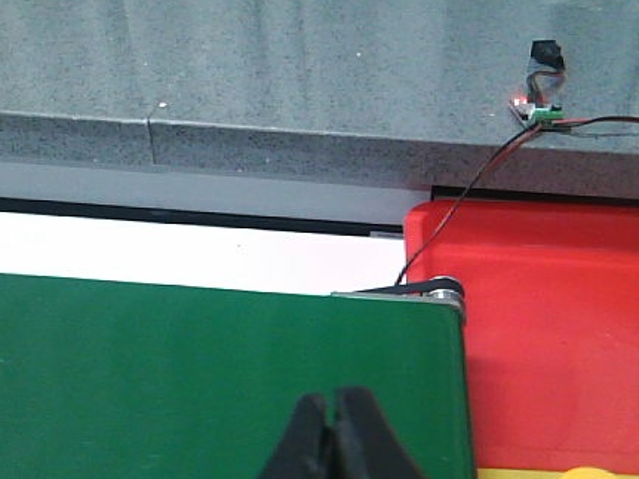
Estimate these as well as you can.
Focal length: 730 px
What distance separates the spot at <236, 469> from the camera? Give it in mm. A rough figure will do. roughly 329 mm
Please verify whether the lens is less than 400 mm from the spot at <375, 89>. no
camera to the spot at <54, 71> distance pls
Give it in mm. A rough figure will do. roughly 624 mm
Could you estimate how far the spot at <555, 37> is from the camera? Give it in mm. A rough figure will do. roughly 723 mm
